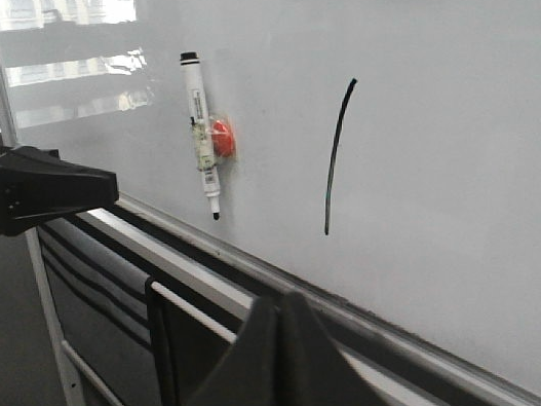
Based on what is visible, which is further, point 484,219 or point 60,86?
point 60,86

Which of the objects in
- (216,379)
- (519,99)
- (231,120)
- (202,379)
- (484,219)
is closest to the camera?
(216,379)

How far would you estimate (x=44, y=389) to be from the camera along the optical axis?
110.1cm

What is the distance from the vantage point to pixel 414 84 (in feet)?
0.893

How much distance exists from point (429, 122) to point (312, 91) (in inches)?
3.45

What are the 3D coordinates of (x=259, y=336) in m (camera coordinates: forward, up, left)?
(0.092, -0.024, 0.002)

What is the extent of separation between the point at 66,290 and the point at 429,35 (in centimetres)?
80.8

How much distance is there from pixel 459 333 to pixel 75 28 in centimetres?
52.1

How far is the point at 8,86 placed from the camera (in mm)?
841

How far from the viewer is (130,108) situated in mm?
533

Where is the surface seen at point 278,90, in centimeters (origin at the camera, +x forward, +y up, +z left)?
(35.2, 7.9, -0.6)

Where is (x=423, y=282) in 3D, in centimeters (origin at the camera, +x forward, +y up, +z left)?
(30.3, -4.8, -9.2)

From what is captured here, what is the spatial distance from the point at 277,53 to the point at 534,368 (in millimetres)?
244

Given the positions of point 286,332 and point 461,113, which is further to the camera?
point 461,113

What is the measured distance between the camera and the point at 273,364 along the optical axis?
0.085 metres

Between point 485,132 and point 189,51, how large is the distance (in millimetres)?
238

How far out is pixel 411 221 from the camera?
29.7 cm

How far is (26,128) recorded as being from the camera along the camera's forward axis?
0.834 metres

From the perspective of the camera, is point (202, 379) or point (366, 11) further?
point (202, 379)

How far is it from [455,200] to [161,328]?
47.7 cm

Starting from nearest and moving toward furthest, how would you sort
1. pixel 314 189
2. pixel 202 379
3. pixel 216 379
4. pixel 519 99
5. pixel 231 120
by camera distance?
pixel 216 379, pixel 519 99, pixel 314 189, pixel 231 120, pixel 202 379

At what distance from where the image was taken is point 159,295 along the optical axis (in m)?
0.635

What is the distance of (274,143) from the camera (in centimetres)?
37.1
